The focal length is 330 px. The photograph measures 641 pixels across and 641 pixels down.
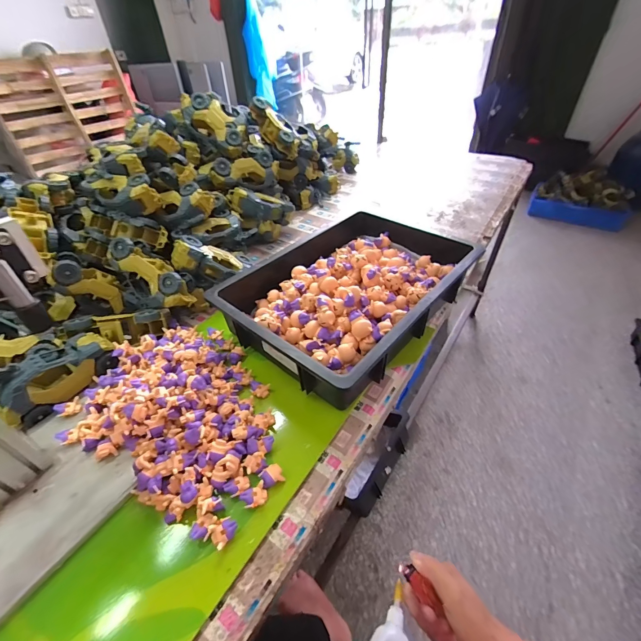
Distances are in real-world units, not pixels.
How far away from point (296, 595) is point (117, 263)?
0.797 m

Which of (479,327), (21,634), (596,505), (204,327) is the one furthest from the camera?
(479,327)

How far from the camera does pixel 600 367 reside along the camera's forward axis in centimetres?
124.6

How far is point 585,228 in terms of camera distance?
1760 mm

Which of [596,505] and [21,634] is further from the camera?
[596,505]

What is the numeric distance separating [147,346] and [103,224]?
34.4cm

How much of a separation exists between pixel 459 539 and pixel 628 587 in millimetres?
401

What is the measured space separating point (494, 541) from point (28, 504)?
43.22 inches

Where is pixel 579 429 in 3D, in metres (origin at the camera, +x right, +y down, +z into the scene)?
(0.892, 0.374, 1.148)

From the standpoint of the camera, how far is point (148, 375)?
19.34 inches

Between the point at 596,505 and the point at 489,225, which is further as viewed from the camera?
the point at 596,505

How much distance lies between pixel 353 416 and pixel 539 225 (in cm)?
186.3

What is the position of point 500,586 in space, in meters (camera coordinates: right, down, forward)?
(0.474, 0.701, 0.880)

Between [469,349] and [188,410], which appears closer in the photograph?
[188,410]

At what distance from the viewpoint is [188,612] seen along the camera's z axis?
33.7cm

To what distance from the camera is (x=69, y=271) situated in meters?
0.574

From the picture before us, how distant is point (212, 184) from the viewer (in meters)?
0.837

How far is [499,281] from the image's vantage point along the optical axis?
171.8 centimetres

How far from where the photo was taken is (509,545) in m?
0.946

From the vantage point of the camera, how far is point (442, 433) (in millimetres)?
1233

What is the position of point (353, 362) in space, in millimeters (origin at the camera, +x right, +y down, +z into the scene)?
(50, 62, 495)

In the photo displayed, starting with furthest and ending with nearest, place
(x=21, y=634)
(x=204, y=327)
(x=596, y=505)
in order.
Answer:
(x=596, y=505) > (x=204, y=327) > (x=21, y=634)

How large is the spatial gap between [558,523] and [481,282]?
0.950 m
